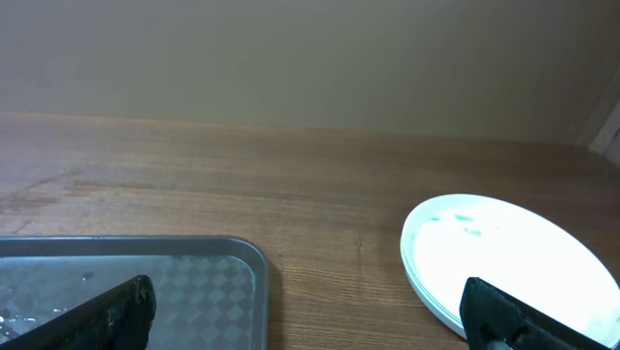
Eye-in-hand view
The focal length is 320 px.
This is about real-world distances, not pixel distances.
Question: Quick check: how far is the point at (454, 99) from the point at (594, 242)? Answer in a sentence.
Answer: distance from the point at (454, 99) to the point at (594, 242) is roughly 30.5 centimetres

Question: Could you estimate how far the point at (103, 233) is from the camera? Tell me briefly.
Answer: The point at (103, 233) is at a depth of 34.1 centimetres.

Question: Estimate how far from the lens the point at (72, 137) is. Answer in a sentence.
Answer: Relative to the camera, the point at (72, 137) sits at a depth of 52.6 centimetres.

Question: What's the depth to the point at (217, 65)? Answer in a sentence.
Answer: The point at (217, 65) has a depth from the camera of 55.2 centimetres.

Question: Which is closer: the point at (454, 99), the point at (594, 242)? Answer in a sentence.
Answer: Between the point at (454, 99) and the point at (594, 242), the one that comes first in depth is the point at (594, 242).

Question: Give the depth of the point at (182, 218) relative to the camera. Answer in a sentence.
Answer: The range from the camera to the point at (182, 218) is 36.9 centimetres.

